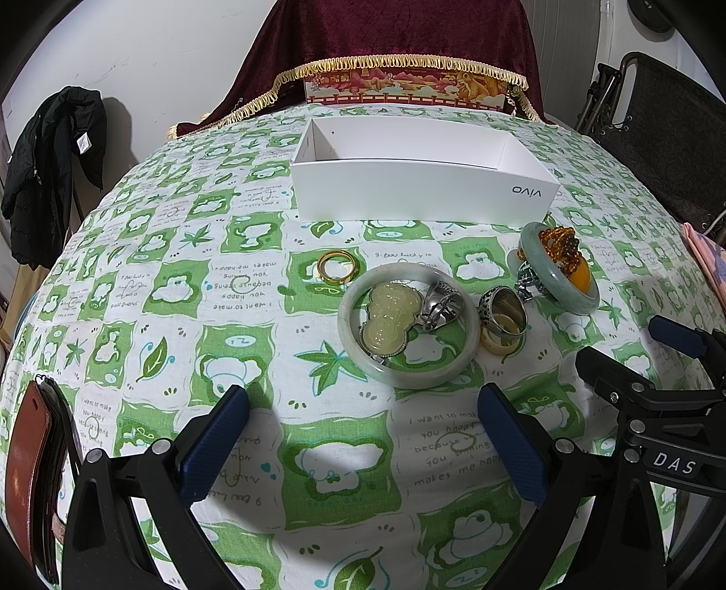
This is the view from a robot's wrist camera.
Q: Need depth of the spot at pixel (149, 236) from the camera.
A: about 18 cm
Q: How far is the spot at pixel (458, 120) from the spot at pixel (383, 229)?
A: about 31 cm
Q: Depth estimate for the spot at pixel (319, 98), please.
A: about 42 cm
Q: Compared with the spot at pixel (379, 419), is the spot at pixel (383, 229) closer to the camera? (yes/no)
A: no
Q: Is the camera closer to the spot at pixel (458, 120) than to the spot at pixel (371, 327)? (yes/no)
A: no
